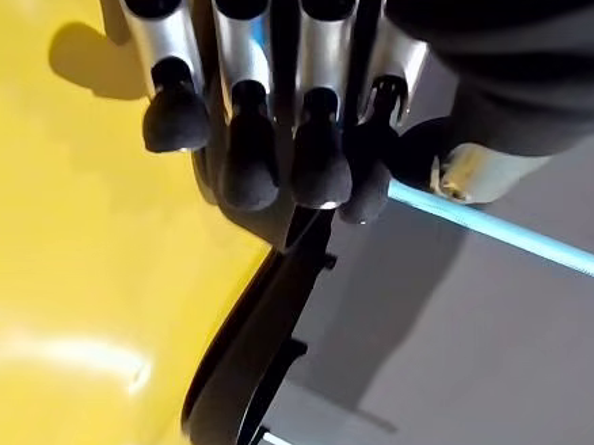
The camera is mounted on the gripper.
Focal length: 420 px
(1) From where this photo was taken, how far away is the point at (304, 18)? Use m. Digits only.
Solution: 0.098
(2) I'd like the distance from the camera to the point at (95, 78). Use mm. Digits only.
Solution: 112
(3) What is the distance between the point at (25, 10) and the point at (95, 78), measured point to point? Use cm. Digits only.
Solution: 2.5
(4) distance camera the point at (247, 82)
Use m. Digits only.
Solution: 0.120
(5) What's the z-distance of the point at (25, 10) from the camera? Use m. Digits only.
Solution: 0.089
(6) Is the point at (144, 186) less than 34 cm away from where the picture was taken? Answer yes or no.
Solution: yes
